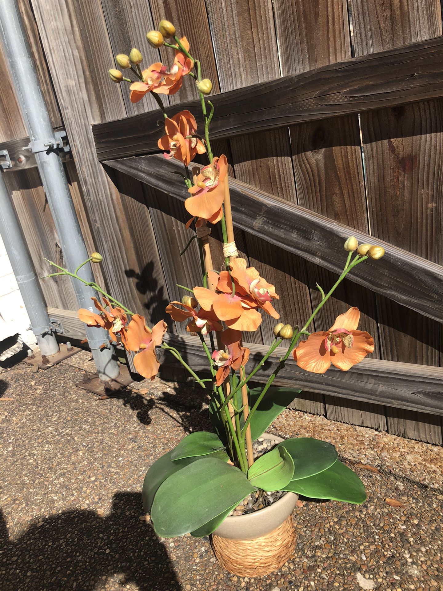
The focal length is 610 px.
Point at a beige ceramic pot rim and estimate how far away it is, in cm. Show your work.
Pixel: (258, 517)
Edge pixels: (235, 538), (283, 440)
Size in pixels = √((283 − 235)² + (538 − 440)²) = 109 px
True size ≈ 15.9 cm
Distance from the camera = focal length × true size / size in pixels = 610 × 15.9 / 109 = 89.0 cm
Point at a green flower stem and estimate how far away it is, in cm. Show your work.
Pixel: (298, 334)
Edge pixels: (241, 434), (357, 255)
Size in pixels = √((357 − 241)² + (434 − 255)²) = 213 px
True size ≈ 27.0 cm
Distance from the camera = focal length × true size / size in pixels = 610 × 27.0 / 213 = 77.3 cm
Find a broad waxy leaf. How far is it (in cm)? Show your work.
Pixel: (197, 496)
Edge pixels: (153, 521), (240, 472)
Size in pixels = √((240 − 153)² + (521 − 472)²) = 100 px
True size ≈ 13.9 cm
Distance from the camera = focal length × true size / size in pixels = 610 × 13.9 / 100 = 84.8 cm
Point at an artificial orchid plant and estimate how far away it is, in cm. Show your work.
Pixel: (223, 339)
Edge pixels: (166, 21), (255, 488)
Size in pixels = √((255 − 166)² + (488 − 21)²) = 475 px
True size ≈ 64.7 cm
Distance from the camera = focal length × true size / size in pixels = 610 × 64.7 / 475 = 83.1 cm
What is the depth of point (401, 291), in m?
1.010
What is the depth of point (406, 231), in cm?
101.2
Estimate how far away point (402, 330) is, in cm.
108.9
